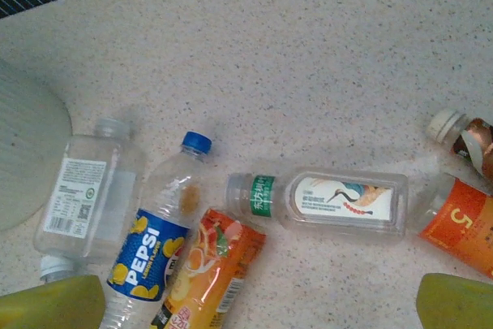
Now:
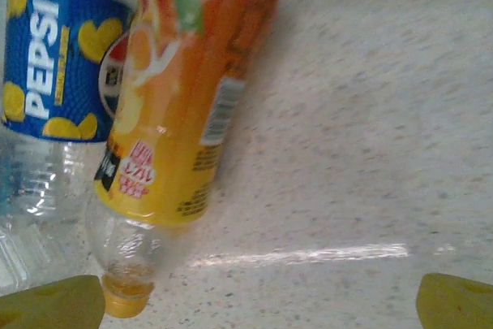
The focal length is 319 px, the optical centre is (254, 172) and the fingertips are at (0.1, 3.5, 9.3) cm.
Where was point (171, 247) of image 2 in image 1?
out of view
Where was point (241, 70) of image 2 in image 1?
[242, 274]
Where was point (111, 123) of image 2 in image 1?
[166, 291]
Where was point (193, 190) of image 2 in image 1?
out of view
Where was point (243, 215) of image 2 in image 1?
out of view
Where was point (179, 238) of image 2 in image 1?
out of view
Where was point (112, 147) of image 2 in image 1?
[167, 307]
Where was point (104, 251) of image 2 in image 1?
out of view
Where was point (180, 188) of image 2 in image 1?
out of view
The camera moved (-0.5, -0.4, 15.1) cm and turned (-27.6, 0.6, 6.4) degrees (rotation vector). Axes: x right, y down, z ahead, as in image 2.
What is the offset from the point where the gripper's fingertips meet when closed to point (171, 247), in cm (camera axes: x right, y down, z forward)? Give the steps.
Match in image 1: out of view, so can't triangulate
Estimated depth ≈ 17.4 cm
Right of the camera = (x - centre x) · depth / focal length = (171 - 254) · 17.4 / 319 = -4.5 cm
Down from the camera = (y - centre y) · depth / focal length = (247 - 172) · 17.4 / 319 = 4.1 cm
From the fingertips = (right, down, depth) - fingertips = (-4.5, 4.1, 17.4) - (0.1, 3.5, 9.3) = (-4.6, 0.6, 8.1) cm
Between the fingers? no
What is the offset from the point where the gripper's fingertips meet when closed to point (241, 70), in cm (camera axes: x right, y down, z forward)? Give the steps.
Match in image 1: (242, 274)
Lens distortion: small
With the camera's turn undone = (242, 274) rotated by (27.6, -0.6, -6.4) degrees = (242, 118)
Parallax in y = 118 - 70 = 48 px
Pixels from centre = 118 - 172 = -54 px
Depth = (focal length · move down - pixels from centre · move ahead) / parallax = (319 · (-0.4) - (-54) · 15.1) / 48 = (-127.6 - (-815.4)) / 48 = 687.8 / 48 = 14.3 cm
Right of the camera = (x - centre x) · depth / focal length = (241 - 254) · 14.3 / 319 = -0.6 cm
Down from the camera = (y - centre y) · depth / focal length = (70 - 172) · 14.3 / 319 = -4.6 cm
From the fingertips = (right, down, depth) - fingertips = (-0.6, -4.6, 14.3) - (0.1, 3.5, 9.3) = (-0.7, -8.1, 5.0) cm
Between the fingers? no
